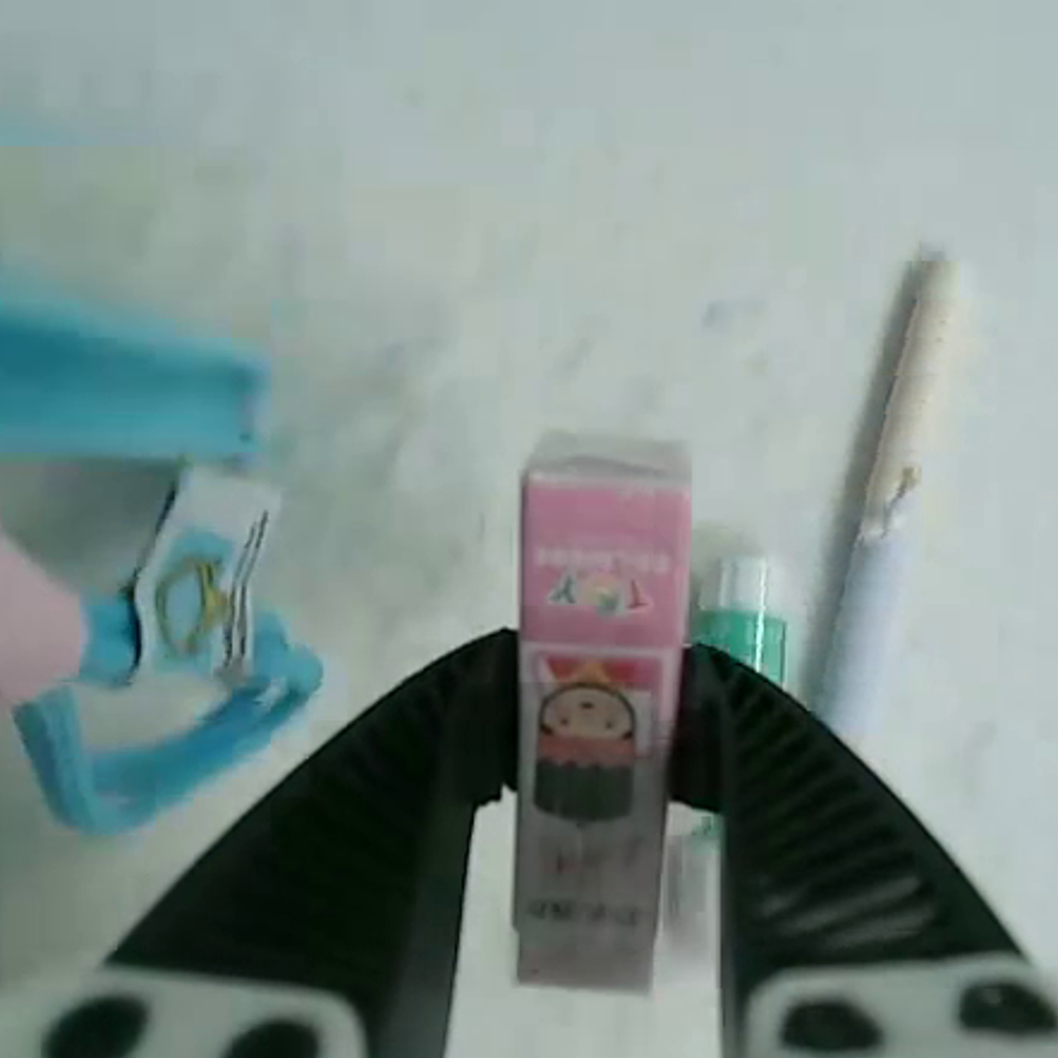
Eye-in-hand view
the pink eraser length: 69 mm
